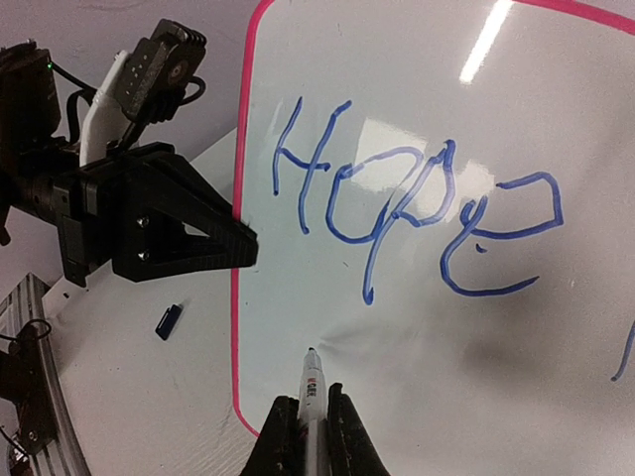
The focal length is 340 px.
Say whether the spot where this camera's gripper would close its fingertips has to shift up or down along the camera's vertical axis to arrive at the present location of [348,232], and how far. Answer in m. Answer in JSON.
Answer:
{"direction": "up", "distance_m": 0.053}

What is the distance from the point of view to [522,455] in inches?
4.90

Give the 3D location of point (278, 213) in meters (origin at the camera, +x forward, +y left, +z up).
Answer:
(0.162, 0.015, 0.012)

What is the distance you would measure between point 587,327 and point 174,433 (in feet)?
1.13

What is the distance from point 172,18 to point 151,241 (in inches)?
15.38

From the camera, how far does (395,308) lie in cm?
14.2

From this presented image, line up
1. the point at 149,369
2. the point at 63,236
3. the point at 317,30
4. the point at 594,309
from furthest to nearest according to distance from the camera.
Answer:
the point at 149,369 → the point at 63,236 → the point at 317,30 → the point at 594,309

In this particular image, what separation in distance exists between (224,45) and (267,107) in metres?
0.41

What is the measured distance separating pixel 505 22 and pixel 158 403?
1.308ft

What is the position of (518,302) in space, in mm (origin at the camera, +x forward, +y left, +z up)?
(112, -79, -25)

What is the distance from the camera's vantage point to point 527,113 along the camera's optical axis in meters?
0.09

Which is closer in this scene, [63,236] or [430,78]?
[430,78]

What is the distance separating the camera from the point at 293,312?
0.17 m

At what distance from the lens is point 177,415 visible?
294 millimetres

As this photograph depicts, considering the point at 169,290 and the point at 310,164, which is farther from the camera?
the point at 169,290

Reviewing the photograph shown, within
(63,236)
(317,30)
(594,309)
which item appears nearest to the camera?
(594,309)

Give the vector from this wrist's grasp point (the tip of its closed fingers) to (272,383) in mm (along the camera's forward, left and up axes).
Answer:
(110, 27, -41)

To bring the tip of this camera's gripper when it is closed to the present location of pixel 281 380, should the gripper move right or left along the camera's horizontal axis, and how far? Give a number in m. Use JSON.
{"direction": "left", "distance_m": 0.020}

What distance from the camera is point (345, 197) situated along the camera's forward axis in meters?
0.14

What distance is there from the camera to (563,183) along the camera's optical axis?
0.09 m

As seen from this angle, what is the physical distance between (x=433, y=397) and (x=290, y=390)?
90 millimetres

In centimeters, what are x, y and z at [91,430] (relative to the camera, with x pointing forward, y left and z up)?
(29.9, 25.6, -22.5)

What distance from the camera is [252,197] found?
0.550 ft

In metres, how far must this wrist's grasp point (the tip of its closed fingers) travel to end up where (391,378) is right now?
0.07

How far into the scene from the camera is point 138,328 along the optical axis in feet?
1.20

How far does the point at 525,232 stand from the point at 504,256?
1.2cm

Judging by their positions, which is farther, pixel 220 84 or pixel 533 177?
pixel 220 84
